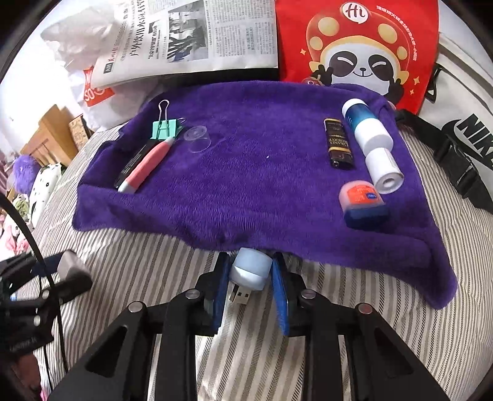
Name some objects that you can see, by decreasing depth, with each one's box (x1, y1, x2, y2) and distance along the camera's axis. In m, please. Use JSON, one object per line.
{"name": "green binder clip", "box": [151, 99, 180, 140], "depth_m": 0.210}
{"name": "clear plastic cap", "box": [184, 126, 211, 153], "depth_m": 0.180}
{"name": "pink marker", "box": [118, 137, 175, 194], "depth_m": 0.165}
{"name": "purple towel", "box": [73, 81, 457, 308], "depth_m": 0.161}
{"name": "white and blue bottle", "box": [342, 98, 393, 157], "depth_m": 0.140}
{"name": "white paper roll", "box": [365, 147, 404, 194], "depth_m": 0.122}

